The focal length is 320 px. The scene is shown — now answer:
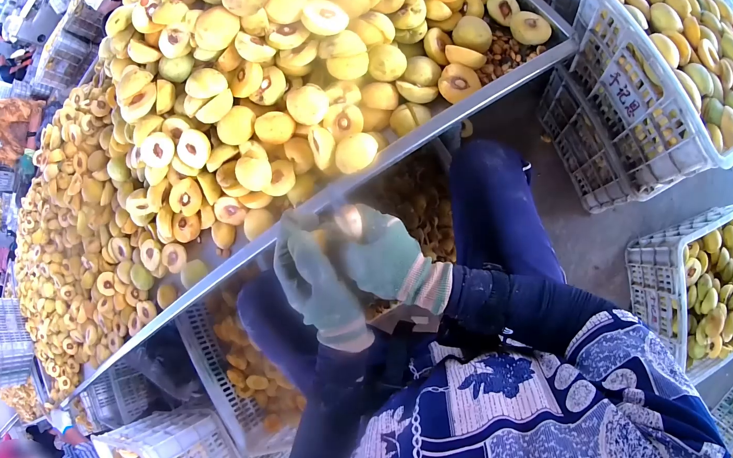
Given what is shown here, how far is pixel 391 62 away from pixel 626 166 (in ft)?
1.666

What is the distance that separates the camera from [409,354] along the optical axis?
44.3cm

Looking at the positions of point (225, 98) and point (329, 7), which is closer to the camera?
point (329, 7)

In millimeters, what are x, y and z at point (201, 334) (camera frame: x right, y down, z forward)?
(-474, 302, 798)

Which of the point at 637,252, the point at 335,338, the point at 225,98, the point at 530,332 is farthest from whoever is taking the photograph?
the point at 637,252

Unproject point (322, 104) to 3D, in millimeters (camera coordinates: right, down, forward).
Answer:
(-60, -176, 427)

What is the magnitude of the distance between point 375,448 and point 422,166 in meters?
0.613

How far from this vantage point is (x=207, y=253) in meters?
0.571

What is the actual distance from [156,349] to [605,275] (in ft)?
4.674

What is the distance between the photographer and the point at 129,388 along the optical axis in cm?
94.6

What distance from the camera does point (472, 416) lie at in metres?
0.222

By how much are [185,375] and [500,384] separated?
3.634 ft

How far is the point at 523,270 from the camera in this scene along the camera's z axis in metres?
0.376

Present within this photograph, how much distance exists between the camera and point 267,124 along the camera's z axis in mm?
426

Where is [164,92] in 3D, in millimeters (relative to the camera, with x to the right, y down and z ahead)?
(-304, -215, 386)

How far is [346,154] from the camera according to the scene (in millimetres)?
426

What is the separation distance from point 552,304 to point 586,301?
0.039 metres

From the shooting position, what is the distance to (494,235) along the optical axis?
382 mm

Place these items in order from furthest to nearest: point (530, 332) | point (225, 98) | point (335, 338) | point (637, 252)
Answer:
point (637, 252) > point (225, 98) > point (335, 338) > point (530, 332)

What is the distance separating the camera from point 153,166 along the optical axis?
45.2 cm

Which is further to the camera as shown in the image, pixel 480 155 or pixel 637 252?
pixel 637 252

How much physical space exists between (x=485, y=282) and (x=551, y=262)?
0.181 metres
